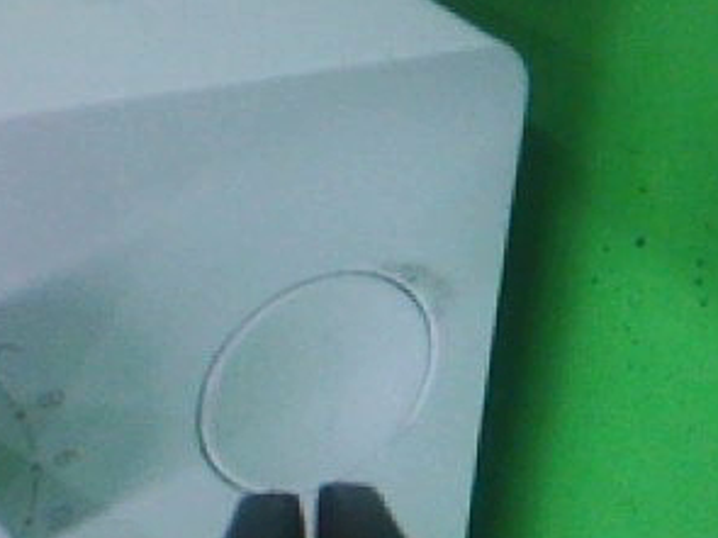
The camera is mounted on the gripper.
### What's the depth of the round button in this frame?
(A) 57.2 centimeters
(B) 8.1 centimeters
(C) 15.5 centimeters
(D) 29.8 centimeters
C

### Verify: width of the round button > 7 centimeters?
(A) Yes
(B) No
B

